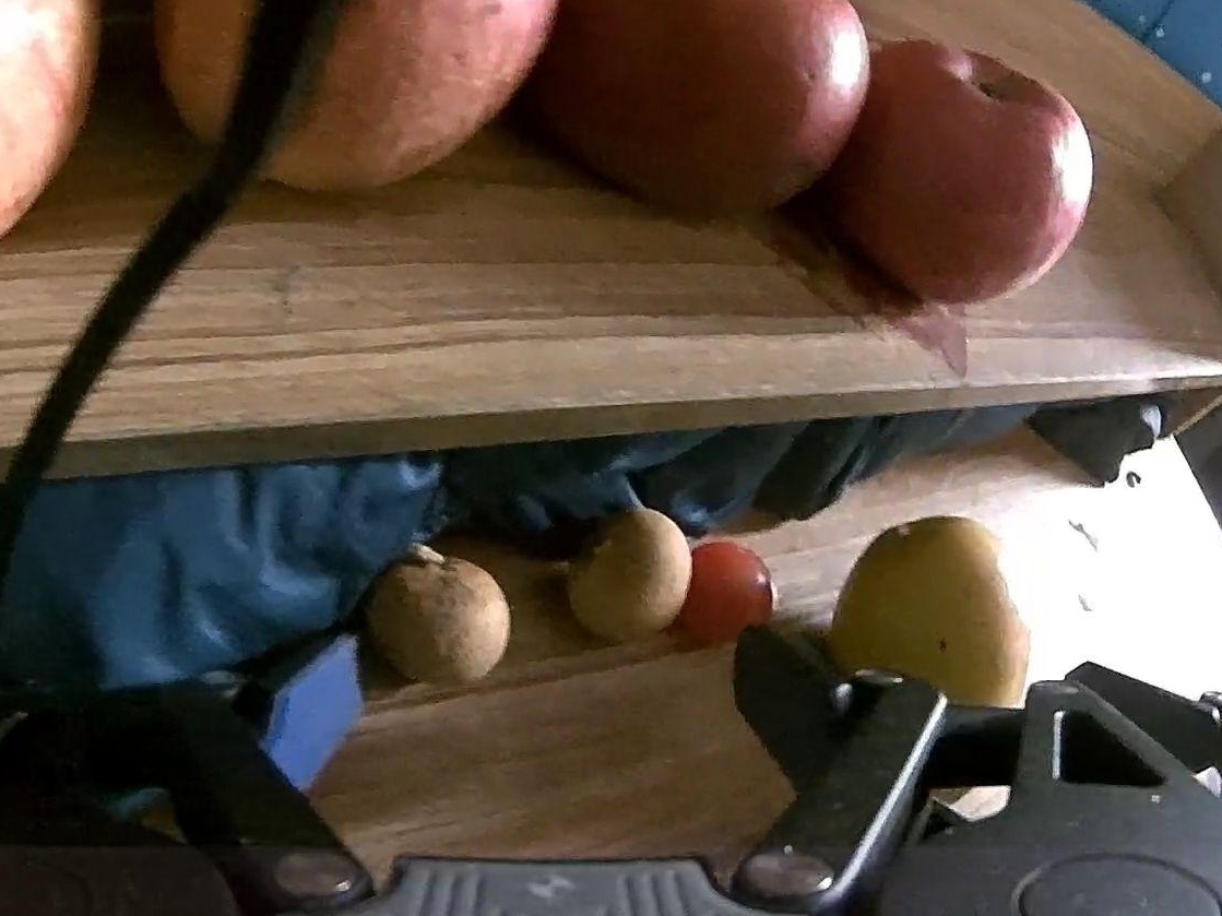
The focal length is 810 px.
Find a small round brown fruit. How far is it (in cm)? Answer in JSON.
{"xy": [627, 589], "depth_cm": 17.2}
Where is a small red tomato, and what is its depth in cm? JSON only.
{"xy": [730, 593], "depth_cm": 18.1}
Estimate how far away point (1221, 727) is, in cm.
14.3
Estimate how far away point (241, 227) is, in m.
0.123
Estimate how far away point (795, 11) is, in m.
0.125
